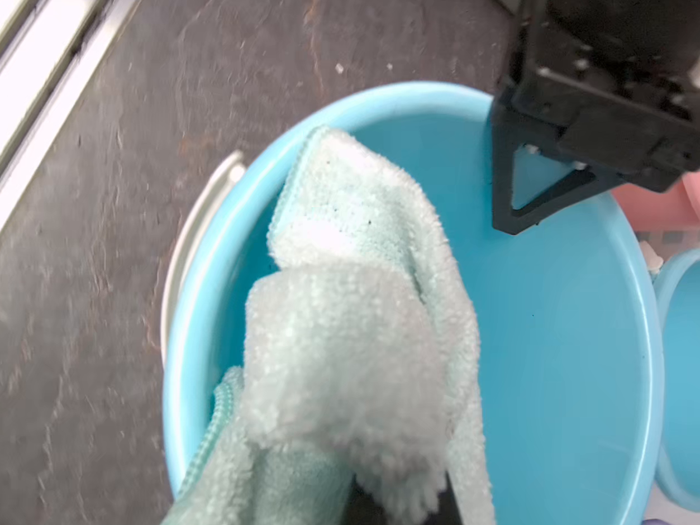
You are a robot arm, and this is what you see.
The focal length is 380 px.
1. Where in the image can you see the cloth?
(358, 341)
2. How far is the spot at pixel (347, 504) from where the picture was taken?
Roughly 2.8 inches.
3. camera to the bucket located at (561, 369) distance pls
Roughly 8.1 inches.
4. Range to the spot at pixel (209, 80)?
Roughly 12.9 inches.
